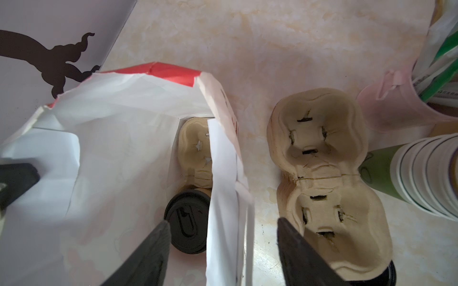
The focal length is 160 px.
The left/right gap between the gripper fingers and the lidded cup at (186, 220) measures 2.2 inches to the left.
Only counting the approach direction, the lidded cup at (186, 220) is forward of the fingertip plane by 4.0 inches.
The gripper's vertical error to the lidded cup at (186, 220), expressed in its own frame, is 4.9 inches down.
